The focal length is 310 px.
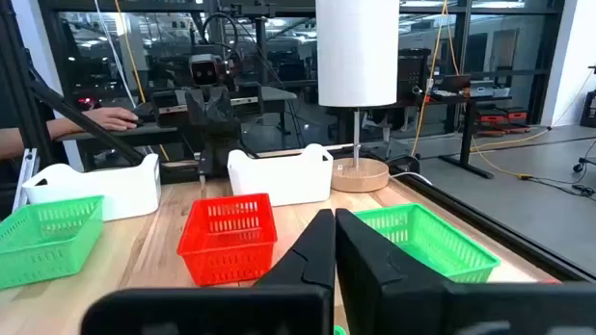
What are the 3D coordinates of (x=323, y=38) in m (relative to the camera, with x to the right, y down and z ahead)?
(0.049, -0.245, 0.589)

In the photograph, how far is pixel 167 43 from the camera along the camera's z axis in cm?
348.4

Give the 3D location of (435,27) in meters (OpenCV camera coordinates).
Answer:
(1.763, -1.798, 3.935)

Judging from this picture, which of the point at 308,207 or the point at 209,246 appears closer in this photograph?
the point at 209,246

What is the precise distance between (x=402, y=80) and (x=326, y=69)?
7.092ft

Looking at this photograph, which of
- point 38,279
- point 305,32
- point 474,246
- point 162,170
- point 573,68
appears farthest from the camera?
point 573,68

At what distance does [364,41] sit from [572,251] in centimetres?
215.1

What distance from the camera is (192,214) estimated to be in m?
0.438

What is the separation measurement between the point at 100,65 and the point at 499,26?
17.277ft

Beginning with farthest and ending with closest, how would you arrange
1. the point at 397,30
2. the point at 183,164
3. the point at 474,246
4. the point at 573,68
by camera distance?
the point at 573,68
the point at 183,164
the point at 397,30
the point at 474,246

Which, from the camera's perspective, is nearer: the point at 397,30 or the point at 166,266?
the point at 166,266

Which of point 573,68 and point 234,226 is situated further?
point 573,68

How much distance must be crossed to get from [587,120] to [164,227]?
20.856 ft

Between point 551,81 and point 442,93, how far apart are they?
327.3 centimetres

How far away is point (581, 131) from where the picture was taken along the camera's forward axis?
464.0 centimetres

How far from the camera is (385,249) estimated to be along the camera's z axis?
0.240 feet

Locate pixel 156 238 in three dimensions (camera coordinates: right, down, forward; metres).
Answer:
(-0.222, 0.112, 0.495)

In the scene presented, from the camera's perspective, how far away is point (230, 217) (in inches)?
19.51

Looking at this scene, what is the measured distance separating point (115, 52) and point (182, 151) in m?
2.876

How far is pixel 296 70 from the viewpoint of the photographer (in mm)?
3722

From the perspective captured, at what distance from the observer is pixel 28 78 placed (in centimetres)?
59.8

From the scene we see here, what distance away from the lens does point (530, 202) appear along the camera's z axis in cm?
249.7

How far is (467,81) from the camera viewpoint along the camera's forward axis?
9.387ft
